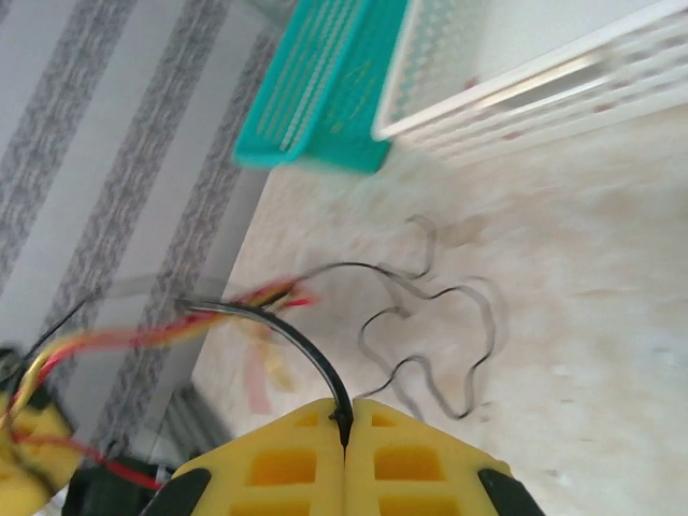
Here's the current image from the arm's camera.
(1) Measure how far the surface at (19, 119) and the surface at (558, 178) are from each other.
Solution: 743 mm
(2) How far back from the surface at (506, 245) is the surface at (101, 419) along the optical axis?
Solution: 424 mm
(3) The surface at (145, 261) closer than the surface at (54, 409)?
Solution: Nope
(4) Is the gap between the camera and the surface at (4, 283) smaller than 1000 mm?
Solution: Yep
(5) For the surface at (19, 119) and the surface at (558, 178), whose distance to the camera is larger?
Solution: The surface at (19, 119)
